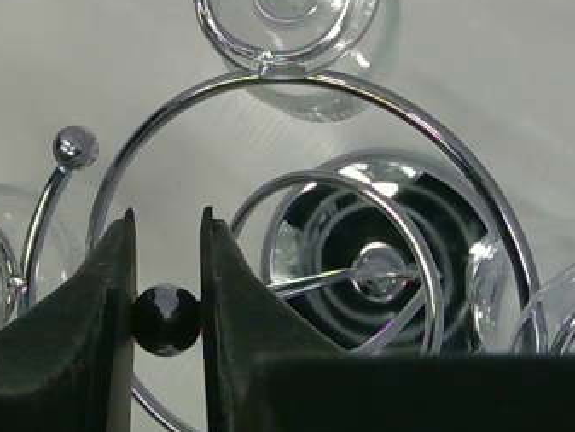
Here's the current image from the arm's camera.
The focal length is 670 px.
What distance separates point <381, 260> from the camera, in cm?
That's 40.3 cm.
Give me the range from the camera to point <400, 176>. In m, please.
Around 0.408 m.
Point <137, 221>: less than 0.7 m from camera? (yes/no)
yes
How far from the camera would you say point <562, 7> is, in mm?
Depth: 405 mm.
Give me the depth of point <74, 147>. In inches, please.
Somewhere near 7.7 in.
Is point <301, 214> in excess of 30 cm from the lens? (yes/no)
yes
